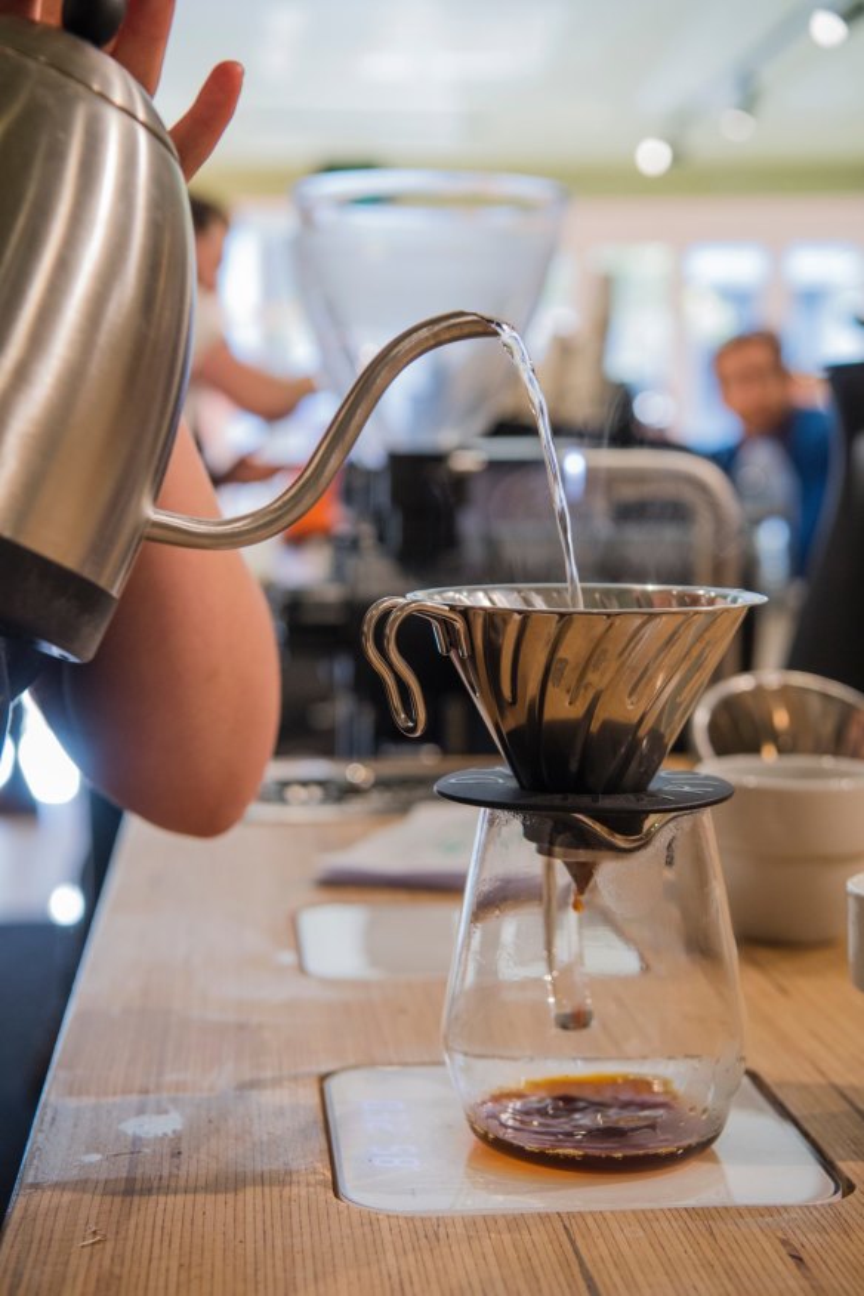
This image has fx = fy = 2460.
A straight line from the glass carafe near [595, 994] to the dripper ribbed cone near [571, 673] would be 128 millimeters long.
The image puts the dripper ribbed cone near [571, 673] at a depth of 802 millimeters.
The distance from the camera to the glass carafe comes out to 862 millimeters.
